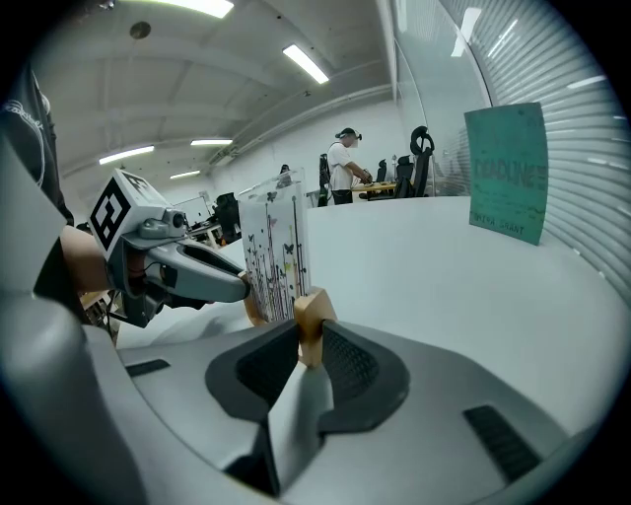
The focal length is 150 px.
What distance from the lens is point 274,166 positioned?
449.5 centimetres

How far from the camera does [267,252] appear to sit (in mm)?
126

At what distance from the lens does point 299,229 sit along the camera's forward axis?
11.0cm

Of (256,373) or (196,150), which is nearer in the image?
(256,373)

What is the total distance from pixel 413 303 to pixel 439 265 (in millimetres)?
90

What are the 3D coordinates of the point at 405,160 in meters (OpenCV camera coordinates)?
(1.741, -1.690, 2.293)

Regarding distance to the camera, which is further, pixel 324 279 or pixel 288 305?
pixel 324 279

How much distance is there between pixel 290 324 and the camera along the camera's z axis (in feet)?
0.335

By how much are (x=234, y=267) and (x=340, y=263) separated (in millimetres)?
172

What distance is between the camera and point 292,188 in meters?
0.108

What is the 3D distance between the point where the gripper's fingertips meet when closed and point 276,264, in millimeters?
50

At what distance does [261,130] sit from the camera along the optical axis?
12.362 ft

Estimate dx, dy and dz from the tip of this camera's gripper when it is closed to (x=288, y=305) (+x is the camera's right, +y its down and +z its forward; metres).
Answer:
(-0.014, -0.006, 0.014)

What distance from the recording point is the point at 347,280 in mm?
213

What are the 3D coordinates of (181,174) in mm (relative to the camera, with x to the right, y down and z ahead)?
(-5421, -3131, 4549)

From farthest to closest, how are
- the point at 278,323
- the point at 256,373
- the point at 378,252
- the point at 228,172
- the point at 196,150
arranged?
the point at 228,172, the point at 196,150, the point at 378,252, the point at 278,323, the point at 256,373

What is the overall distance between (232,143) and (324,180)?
4694 mm

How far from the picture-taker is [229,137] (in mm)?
4220

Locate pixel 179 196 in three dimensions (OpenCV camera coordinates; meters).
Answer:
(-5.529, -2.204, 4.753)

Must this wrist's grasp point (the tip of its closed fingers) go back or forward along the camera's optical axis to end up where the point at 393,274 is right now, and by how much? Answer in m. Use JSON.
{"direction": "forward", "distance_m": 0.088}

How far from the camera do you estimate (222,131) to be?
3.701 metres

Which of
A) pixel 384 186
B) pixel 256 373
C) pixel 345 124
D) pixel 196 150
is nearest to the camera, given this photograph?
pixel 256 373

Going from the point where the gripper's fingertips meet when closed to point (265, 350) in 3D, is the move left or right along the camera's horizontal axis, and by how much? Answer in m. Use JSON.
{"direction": "left", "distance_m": 0.019}

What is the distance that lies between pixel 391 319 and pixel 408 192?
1.061 metres

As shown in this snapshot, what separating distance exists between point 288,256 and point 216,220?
2.837m

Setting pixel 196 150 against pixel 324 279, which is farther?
pixel 196 150

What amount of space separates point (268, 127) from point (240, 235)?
363.1 centimetres
